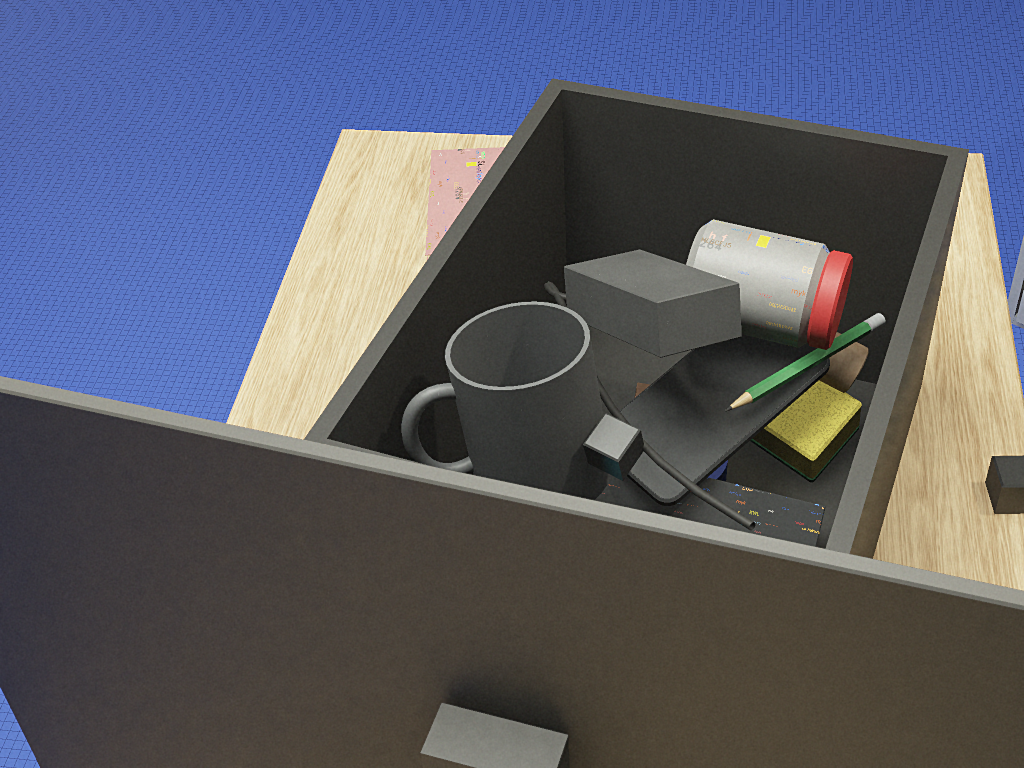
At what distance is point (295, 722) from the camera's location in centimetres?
65.9

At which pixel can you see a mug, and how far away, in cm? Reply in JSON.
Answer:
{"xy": [521, 417], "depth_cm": 83.3}

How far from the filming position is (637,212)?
1.104 m

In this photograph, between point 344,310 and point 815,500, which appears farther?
point 344,310

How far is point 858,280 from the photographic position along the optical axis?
3.504 feet

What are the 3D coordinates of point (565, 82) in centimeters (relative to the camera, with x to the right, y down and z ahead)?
(3.9, -22.1, 106.1)

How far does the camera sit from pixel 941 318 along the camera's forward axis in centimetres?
118.4

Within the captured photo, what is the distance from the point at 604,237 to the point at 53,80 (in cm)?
238.8

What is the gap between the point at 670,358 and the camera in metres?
1.160

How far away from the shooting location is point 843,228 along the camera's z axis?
3.421ft

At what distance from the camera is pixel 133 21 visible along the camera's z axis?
3364 millimetres

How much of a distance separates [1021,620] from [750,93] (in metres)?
2.667

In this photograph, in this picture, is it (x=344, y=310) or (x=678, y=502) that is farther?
(x=344, y=310)

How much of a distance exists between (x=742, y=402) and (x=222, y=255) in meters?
1.896

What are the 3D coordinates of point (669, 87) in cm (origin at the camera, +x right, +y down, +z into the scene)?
(33.1, -62.4, 305.1)

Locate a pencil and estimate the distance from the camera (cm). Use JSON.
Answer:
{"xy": [808, 361], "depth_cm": 97.9}

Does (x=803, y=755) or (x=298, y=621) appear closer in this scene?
(x=803, y=755)

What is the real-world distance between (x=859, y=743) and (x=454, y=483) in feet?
0.588

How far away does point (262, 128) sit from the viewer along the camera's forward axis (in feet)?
9.878
